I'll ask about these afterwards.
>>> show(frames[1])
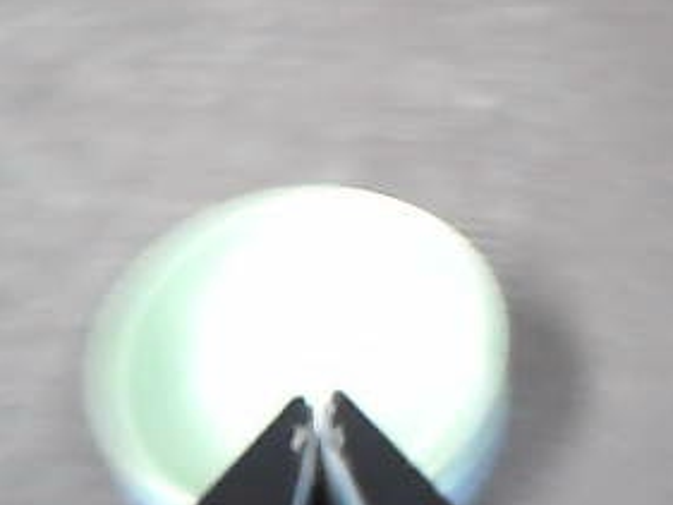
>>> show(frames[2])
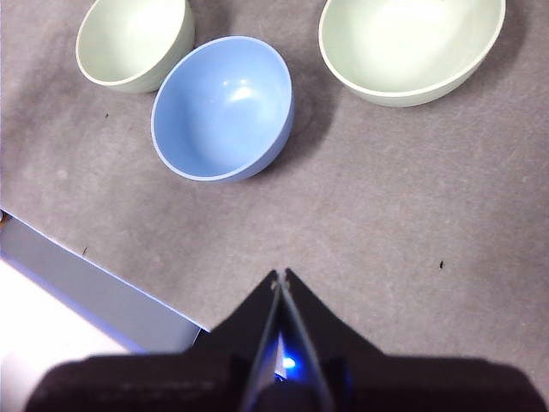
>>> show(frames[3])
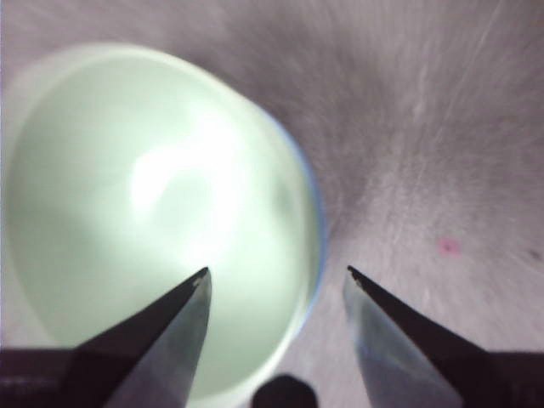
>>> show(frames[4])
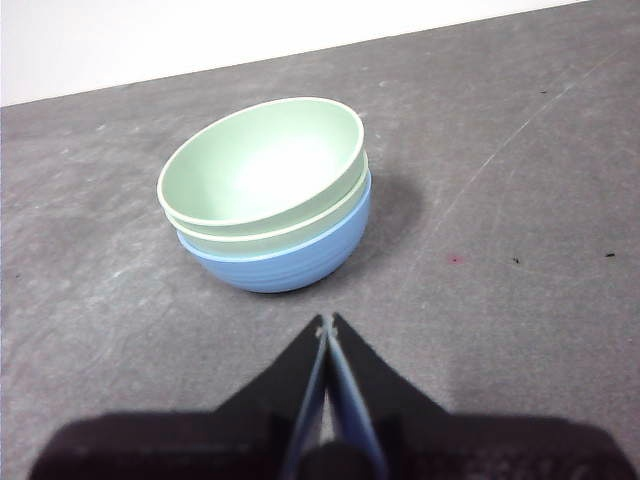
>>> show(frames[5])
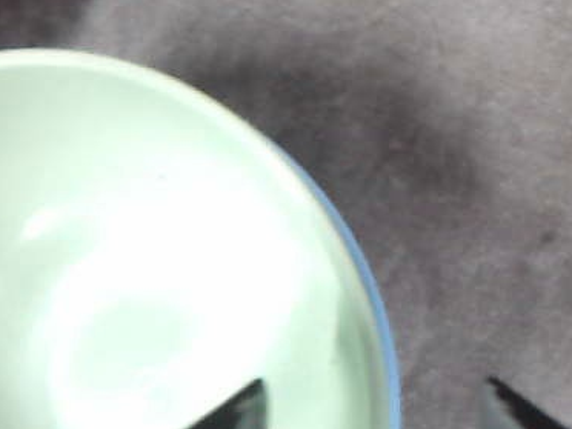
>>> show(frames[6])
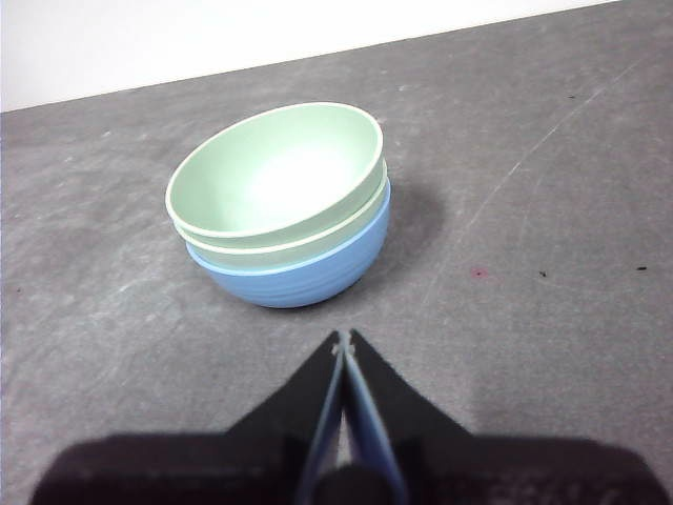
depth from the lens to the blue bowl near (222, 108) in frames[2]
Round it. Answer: about 39 cm
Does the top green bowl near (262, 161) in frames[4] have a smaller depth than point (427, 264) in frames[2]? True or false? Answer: false
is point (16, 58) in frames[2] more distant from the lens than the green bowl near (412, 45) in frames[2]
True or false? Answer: true
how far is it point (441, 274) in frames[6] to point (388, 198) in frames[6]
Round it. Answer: about 6 cm
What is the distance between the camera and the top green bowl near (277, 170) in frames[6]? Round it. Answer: about 36 cm
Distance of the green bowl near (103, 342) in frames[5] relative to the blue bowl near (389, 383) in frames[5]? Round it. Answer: about 9 cm
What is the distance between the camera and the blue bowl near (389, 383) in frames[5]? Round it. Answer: about 13 cm
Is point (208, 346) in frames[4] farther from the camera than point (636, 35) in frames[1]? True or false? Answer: false
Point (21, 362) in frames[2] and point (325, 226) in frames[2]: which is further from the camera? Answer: point (21, 362) in frames[2]
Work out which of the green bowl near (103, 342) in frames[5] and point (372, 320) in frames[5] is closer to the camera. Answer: point (372, 320) in frames[5]
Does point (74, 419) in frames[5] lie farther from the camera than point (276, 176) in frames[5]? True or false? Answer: true
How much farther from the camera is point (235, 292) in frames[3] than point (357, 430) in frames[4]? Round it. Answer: 11 cm
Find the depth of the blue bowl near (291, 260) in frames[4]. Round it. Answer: about 26 cm
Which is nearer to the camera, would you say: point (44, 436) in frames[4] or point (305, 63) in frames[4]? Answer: point (44, 436) in frames[4]
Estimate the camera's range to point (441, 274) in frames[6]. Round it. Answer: about 30 cm
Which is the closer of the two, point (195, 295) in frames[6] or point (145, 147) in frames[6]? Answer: point (195, 295) in frames[6]
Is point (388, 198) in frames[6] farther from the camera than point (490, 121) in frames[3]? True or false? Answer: true
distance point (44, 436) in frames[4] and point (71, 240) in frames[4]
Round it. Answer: about 22 cm
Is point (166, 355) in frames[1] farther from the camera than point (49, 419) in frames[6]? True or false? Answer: true
